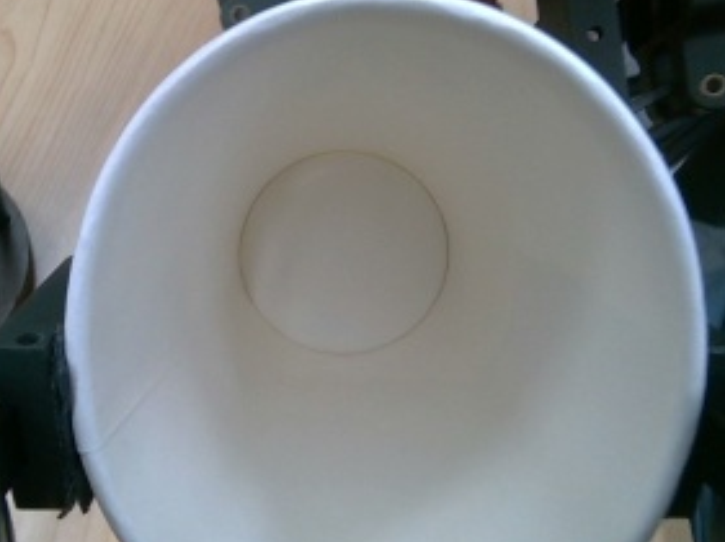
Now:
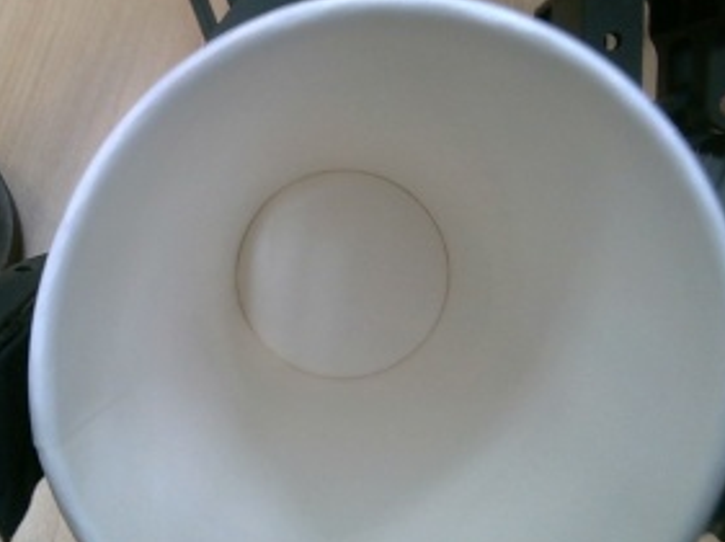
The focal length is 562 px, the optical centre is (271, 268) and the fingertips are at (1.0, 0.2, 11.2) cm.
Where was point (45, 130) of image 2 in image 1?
[62, 176]
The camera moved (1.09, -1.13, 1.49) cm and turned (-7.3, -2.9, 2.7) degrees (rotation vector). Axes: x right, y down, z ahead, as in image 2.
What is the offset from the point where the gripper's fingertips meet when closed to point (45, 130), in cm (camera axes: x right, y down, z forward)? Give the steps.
Match in image 1: (62, 176)
Lens distortion: small
With the camera's turn undone = (62, 176) rotated by (7.3, 2.9, -2.7) degrees = (83, 112)
Disparity in x = 83 - 45 = 38 px
Pixels from centre = 83 - 271 = -188 px
Depth = (focal length * move right - pixels from centre * move ahead) / disparity = (562 * 1.09 - (-188) * 1.49) / 38 = (612.58 - (-280.12)) / 38 = 892.7 / 38 = 23.5 cm
Right of the camera = (x - centre x) * depth / focal length = (45 - 271) * 23.5 / 562 = -9.5 cm
Down from the camera = (y - centre y) * depth / focal length = (130 - 268) * 23.5 / 562 = -5.8 cm
From the fingertips = (right, down, depth) - fingertips = (-9.5, -5.8, 23.5) - (1.0, 0.2, 11.2) = (-10.5, -6.0, 12.3) cm
If I closed now, would that point be between the fingertips? no
